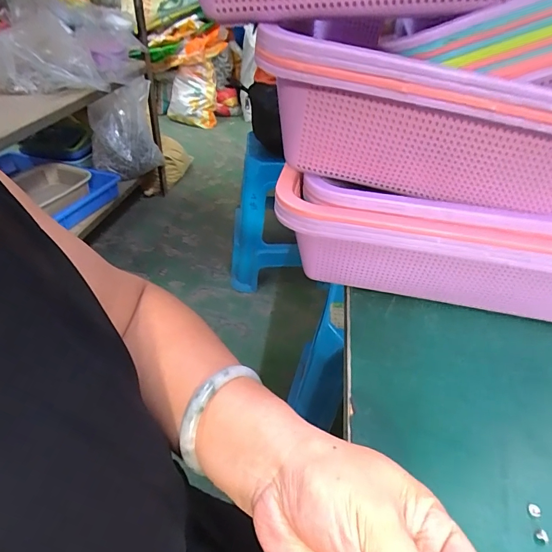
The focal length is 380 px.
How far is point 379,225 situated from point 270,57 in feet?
0.426

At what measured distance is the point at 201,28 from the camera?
193.8cm

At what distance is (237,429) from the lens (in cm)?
20.6

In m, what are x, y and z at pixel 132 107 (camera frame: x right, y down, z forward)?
(-0.521, -0.612, 1.395)

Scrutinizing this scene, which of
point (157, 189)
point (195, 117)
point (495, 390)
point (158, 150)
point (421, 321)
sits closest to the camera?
point (495, 390)

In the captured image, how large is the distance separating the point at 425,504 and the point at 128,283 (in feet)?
0.818

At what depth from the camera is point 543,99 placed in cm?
20.4

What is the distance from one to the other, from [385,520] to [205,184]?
1.865 m

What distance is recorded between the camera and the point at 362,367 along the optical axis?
11.45 inches

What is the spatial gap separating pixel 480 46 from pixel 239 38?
2.247m

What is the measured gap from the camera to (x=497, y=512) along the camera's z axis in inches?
8.64

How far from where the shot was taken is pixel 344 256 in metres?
0.310

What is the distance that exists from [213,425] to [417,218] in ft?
0.631

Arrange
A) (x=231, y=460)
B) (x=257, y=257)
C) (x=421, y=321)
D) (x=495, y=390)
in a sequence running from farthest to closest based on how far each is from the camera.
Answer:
(x=257, y=257) → (x=421, y=321) → (x=495, y=390) → (x=231, y=460)

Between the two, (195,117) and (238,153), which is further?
(195,117)

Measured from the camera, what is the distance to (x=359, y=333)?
318 millimetres

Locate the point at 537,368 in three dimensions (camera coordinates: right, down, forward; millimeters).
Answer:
(203, 72, 297)

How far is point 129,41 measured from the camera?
1330 mm

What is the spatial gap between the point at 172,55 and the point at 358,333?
226.6cm

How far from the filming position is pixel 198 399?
0.728 ft

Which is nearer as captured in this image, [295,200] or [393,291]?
[295,200]

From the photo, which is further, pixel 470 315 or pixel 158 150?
pixel 158 150

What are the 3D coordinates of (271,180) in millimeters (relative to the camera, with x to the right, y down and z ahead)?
(-13, -280, 1128)
